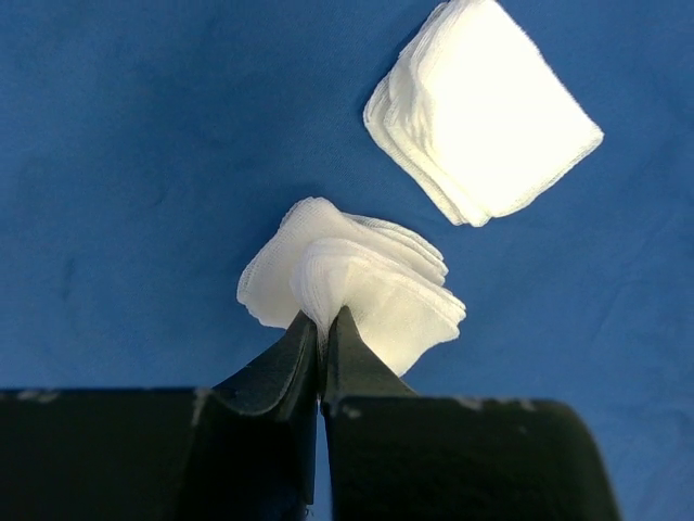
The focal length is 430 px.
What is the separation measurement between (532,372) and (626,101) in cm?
13.7

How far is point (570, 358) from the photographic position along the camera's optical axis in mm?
231

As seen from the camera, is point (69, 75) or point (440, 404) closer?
point (440, 404)

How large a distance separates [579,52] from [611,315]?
0.445 ft

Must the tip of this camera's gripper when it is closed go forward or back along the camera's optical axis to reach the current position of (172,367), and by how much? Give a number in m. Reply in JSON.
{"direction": "forward", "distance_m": 0.024}

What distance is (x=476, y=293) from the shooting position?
19.6 centimetres

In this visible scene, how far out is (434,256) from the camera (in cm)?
17.3

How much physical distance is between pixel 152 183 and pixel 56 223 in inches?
1.34

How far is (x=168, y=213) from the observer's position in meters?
0.15

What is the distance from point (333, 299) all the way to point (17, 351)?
0.395 ft

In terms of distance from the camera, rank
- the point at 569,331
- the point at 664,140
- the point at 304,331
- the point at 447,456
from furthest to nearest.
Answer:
the point at 569,331
the point at 664,140
the point at 304,331
the point at 447,456

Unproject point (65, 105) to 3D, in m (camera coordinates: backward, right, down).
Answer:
(-0.128, -0.085, -0.048)

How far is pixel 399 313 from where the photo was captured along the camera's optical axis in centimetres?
14.9

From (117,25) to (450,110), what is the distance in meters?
0.10

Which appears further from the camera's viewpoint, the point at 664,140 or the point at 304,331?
the point at 664,140

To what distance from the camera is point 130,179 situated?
0.461ft

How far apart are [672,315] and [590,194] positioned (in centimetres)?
10.8

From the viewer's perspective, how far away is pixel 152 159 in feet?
0.46

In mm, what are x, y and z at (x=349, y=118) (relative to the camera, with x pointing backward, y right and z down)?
(-149, 2, -51)

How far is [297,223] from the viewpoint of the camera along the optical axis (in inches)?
6.04

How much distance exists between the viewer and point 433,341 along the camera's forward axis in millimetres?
156

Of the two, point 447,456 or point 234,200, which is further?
point 234,200

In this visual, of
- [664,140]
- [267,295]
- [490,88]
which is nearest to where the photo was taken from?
[490,88]

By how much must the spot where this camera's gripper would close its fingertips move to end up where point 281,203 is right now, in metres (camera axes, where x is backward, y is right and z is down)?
(-0.007, -0.018, -0.040)

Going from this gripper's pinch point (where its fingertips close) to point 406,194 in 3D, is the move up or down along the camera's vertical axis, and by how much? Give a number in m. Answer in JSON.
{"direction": "up", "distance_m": 0.045}

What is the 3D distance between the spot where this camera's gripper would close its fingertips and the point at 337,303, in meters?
0.01

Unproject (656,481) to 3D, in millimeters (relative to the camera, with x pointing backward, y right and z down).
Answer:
(-307, 227, 157)
